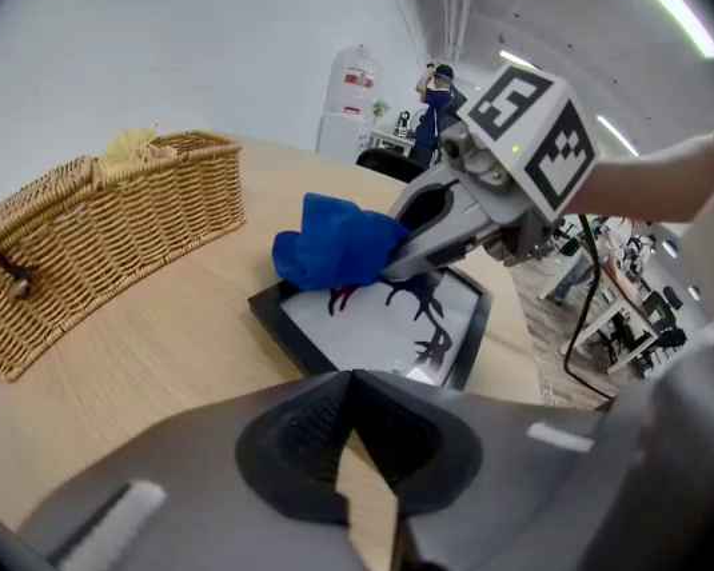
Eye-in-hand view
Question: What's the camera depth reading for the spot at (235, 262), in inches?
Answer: about 6.5 inches

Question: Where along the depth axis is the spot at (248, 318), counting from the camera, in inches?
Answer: about 5.3 inches

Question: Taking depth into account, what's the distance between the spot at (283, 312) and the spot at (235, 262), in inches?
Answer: about 3.1 inches

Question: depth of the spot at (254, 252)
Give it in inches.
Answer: about 7.1 inches

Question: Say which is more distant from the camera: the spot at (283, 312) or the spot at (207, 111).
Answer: the spot at (207, 111)

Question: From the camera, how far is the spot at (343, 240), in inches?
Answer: about 5.4 inches

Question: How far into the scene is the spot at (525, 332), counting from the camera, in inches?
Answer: about 7.9 inches

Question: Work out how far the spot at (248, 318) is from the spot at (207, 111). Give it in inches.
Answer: about 34.6 inches

